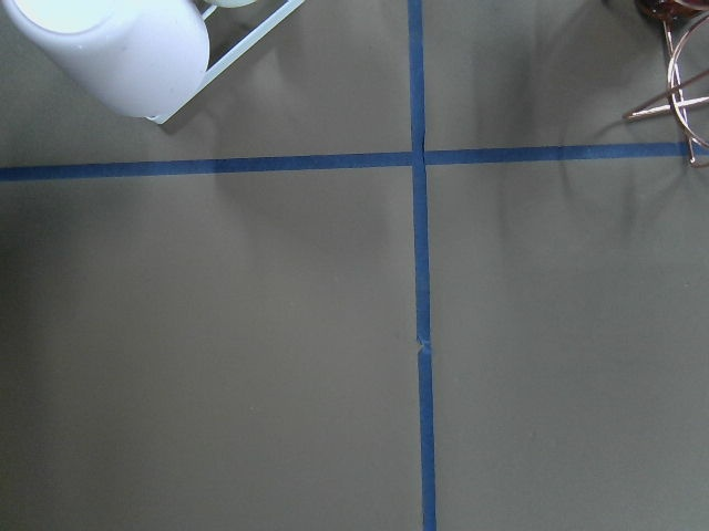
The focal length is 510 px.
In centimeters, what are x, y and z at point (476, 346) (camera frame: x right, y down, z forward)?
(8.9, 5.7, 37.3)

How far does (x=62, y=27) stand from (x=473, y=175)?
259 mm

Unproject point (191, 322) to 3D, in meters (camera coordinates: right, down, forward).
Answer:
(-0.119, 0.040, 0.376)

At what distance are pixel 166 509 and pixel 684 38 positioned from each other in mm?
470

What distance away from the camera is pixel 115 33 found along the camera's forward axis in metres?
0.215

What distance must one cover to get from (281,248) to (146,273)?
3.95 inches

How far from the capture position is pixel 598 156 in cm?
36.3

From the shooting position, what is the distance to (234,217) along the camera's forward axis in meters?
0.371

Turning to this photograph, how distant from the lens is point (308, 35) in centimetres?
36.2

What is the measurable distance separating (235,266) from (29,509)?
0.244 meters

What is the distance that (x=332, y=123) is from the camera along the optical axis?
0.365m

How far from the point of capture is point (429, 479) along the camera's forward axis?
379 mm

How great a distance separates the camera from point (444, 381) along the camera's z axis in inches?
14.75

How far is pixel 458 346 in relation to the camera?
373mm

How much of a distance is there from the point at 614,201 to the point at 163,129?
0.325 m

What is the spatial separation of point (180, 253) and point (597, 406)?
0.323 m

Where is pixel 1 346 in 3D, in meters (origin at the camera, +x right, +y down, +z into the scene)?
(-0.261, 0.059, 0.379)

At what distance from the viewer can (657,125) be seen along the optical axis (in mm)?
361
